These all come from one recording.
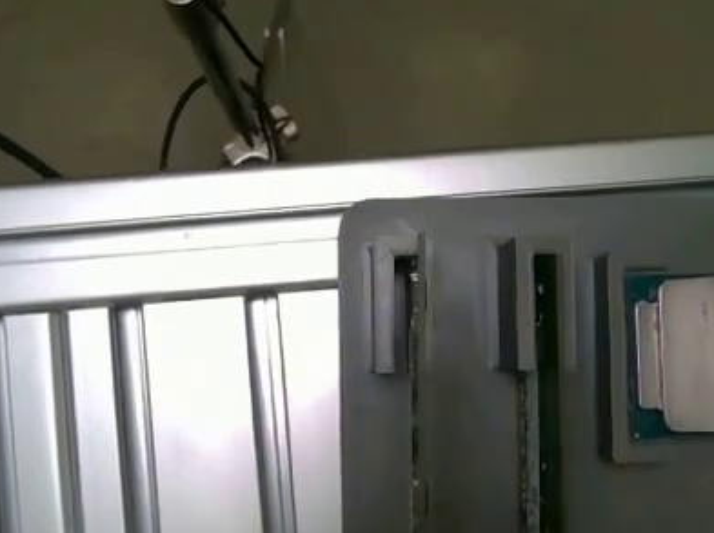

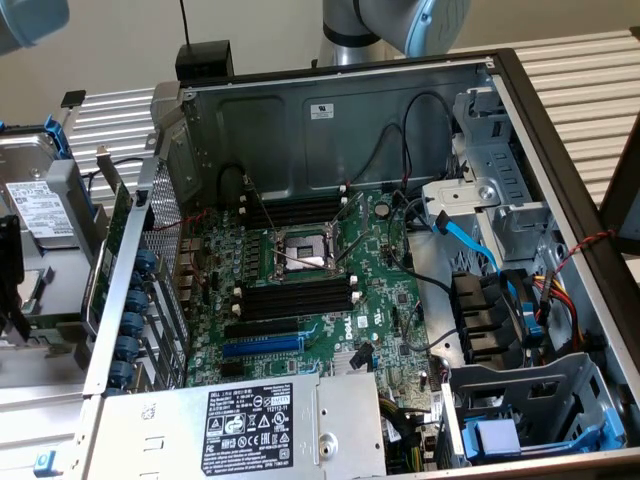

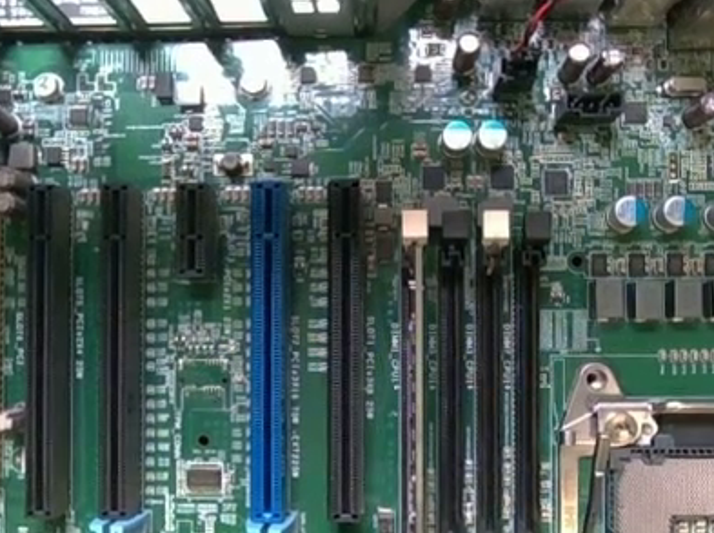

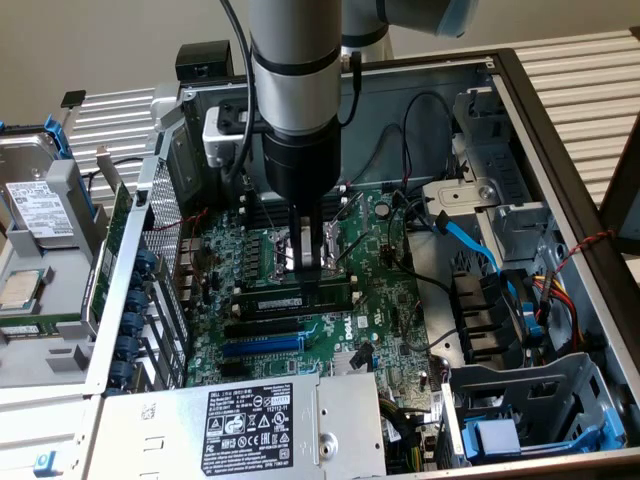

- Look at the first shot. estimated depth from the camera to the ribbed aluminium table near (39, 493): 20 centimetres.
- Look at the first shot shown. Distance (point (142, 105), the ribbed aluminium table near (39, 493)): 97 centimetres.
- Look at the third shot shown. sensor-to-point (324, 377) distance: 19 centimetres.
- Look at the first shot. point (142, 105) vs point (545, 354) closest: Point (545, 354).
